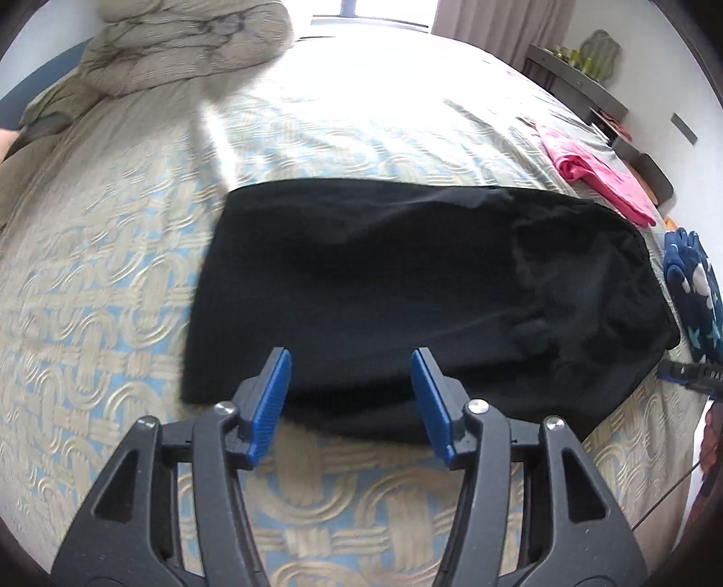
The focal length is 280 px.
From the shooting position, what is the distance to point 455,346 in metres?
0.17

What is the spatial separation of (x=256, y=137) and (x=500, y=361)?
0.33m

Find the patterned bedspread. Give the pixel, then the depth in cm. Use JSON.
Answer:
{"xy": [113, 270], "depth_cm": 18.4}

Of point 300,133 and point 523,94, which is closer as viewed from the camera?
point 300,133

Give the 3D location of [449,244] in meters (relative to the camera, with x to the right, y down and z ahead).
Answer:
(0.074, -0.032, 0.200)

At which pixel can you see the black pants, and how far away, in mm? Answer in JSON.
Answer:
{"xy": [406, 289], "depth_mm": 182}

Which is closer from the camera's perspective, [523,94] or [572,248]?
[572,248]

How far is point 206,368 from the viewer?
0.15 metres

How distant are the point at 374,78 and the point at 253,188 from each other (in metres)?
0.37

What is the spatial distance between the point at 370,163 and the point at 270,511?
30.1 centimetres

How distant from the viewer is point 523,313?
0.580 feet

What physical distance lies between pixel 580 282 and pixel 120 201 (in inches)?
19.26

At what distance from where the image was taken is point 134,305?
6.80 inches

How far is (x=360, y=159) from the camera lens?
0.27 m

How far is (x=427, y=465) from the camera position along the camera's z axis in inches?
5.28

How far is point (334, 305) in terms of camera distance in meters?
0.17

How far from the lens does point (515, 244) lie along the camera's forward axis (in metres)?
0.21

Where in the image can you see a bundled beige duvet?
(180, 49)

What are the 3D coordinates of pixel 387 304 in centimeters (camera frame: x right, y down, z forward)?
(2.3, 1.1, 17.7)
